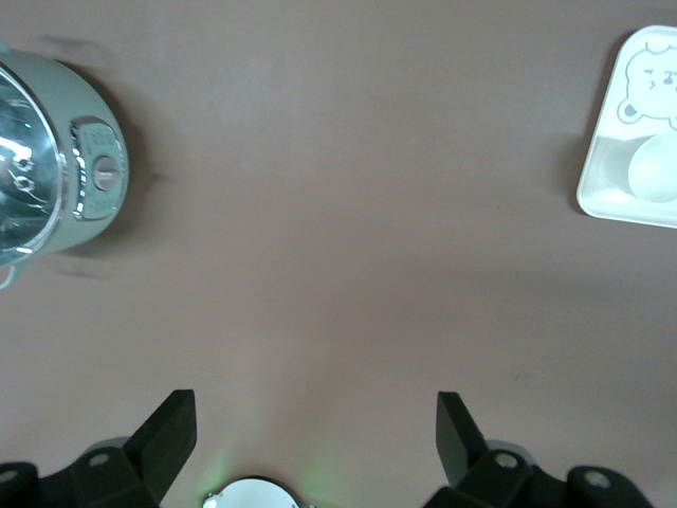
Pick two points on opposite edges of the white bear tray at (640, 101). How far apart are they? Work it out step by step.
Real size ≈ 21.2 cm
Edge pixels: (627, 41), (627, 220)
Apparent size = 220 − 41 = 179 px
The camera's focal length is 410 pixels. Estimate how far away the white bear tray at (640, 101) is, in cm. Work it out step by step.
Distance from the camera = focal length × real size / apparent size = 410 × 21.2 / 179 = 48.6 cm
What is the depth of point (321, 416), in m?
0.65
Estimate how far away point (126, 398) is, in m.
0.67
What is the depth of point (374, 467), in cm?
67.5
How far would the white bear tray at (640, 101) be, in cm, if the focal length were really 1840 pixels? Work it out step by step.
Distance from the camera = focal length × real size / apparent size = 1840 × 21.2 / 179 = 217.9 cm
